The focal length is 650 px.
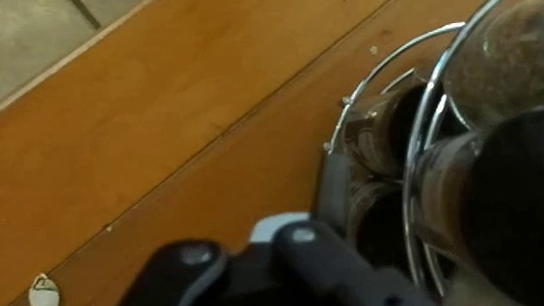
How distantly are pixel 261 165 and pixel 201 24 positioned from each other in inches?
3.30

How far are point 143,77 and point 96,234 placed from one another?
0.278 ft

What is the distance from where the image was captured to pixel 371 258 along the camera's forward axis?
0.263 meters

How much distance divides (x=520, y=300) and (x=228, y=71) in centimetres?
25.2

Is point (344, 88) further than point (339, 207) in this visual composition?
Yes

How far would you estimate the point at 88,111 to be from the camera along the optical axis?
35.6 centimetres

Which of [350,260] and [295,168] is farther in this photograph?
[295,168]

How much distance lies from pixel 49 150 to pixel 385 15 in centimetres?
19.5

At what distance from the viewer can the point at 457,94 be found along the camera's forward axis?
0.195m

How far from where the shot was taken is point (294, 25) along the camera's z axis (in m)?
0.366

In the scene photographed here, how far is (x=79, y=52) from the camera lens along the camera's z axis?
1.172 feet

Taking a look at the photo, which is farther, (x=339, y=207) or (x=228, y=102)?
(x=228, y=102)

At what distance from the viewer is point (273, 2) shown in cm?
36.5

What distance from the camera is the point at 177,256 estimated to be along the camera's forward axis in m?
0.116

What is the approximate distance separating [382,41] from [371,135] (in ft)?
0.401

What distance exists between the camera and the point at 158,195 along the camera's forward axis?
0.358 metres

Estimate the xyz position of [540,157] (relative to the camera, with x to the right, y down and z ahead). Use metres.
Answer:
(0.057, 0.001, 0.133)

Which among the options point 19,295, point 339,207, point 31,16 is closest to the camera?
point 339,207

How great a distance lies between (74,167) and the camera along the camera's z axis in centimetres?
35.5

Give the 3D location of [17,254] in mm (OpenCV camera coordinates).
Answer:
(-125, 50, 353)

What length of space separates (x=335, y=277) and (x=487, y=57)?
0.322ft

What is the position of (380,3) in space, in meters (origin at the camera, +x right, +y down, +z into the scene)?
(0.063, -0.088, 0.371)

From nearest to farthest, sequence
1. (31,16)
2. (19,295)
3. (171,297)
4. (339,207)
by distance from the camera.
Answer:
1. (171,297)
2. (339,207)
3. (19,295)
4. (31,16)
